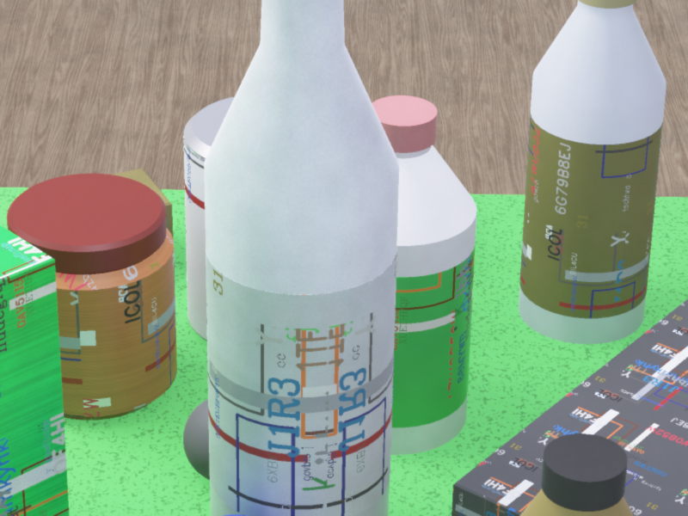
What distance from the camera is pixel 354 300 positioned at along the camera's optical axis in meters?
0.87

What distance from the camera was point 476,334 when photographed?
3.686 feet

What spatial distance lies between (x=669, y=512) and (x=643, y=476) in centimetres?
2.5

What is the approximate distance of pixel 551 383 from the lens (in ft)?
3.56

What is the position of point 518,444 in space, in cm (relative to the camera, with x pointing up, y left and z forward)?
(-7.8, -7.3, 94.2)

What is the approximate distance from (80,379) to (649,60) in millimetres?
305

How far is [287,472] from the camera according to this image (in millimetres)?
906

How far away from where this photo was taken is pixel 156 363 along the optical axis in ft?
3.44

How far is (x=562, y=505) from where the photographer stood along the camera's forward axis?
0.80 meters

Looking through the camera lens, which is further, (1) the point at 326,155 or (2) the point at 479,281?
(2) the point at 479,281

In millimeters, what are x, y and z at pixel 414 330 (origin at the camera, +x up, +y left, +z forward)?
(-32, -31, 1000)

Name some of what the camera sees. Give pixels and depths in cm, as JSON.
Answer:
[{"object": "jar", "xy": [106, 288], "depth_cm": 101.3}]

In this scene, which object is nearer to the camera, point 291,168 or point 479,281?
point 291,168

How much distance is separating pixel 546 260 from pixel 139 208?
206 millimetres

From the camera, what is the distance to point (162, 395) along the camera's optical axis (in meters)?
1.07

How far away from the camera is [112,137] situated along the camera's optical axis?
3.04 metres

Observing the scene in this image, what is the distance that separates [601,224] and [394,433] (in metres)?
0.15

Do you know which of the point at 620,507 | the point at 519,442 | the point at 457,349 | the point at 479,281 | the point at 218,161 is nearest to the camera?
the point at 620,507
